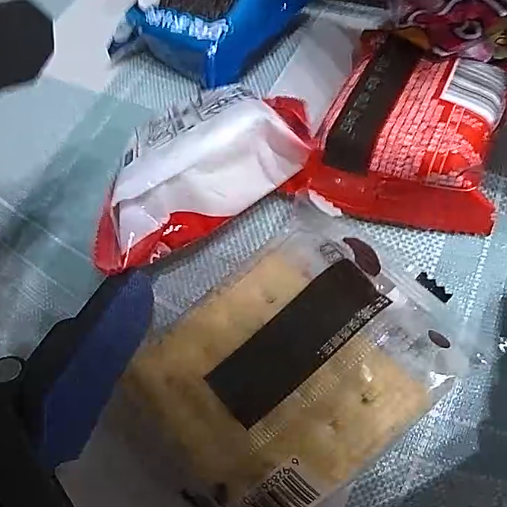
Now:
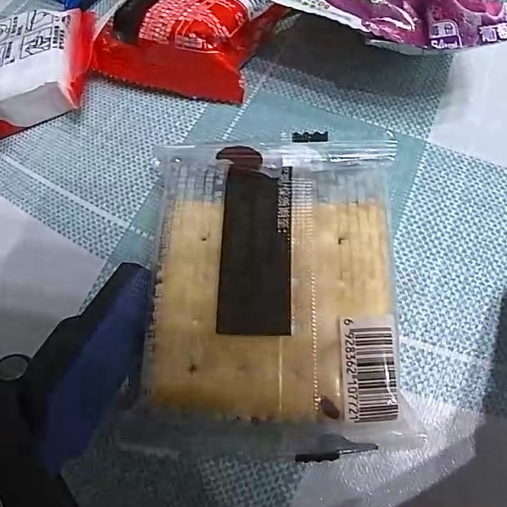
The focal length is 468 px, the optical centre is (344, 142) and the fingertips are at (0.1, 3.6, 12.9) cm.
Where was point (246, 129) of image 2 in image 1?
[504, 265]
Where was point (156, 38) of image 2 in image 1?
[398, 173]
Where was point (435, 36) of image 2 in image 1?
out of view
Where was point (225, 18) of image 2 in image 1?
[475, 142]
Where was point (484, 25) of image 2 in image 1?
out of view
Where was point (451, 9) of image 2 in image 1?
out of view
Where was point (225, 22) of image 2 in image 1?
[477, 147]
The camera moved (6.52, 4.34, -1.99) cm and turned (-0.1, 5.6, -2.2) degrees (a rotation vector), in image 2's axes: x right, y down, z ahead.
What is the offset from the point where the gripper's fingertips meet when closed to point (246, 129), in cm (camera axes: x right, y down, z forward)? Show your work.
Same point in image 1: (504, 265)
Lens distortion: significant, but it mostly cancels in the depth
Without the rotation = (504, 265) rotated by (0.1, -5.6, 2.2) degrees = (450, 266)
Disparity in x = 450 − 246 = 204 px
Pixels from centre = 450 − 344 = 106 px
Depth = (focal length × move right − pixels from centre × move ahead) ÷ disparity = (468 × 6.52 − 106 × (-1.99)) ÷ 204 = (3051.36 − (-210.94)) ÷ 204 = 3262.3 ÷ 204 = 16.0 cm
Right of the camera = (x − centre x) × depth ÷ focal length = (246 − 344) × 16.0 ÷ 468 = -3.4 cm
Down from the camera = (y − centre y) × depth ÷ focal length = (129 − 142) × 16.0 ÷ 468 = -0.4 cm
From the fingertips = (right, down, depth) − fingertips = (-3.4, -0.4, 16.0) − (0.1, 3.6, 12.9) = (-3.5, -4.0, 3.1) cm
Between the fingers? no
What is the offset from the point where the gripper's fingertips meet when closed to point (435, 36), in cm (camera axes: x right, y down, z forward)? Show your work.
Same point in image 1: out of view, so can't triangulate
Estimated depth ≈ 14.3 cm
Right of the camera = (x − centre x) × depth ÷ focal length = (435 − 344) × 14.3 ÷ 468 = 2.8 cm
Down from the camera = (y − centre y) × depth ÷ focal length = (36 − 142) × 14.3 ÷ 468 = -3.2 cm
From the fingertips = (right, down, depth) − fingertips = (2.8, -3.2, 14.3) − (0.1, 3.6, 12.9) = (2.7, -6.8, 1.4) cm
Between the fingers? no
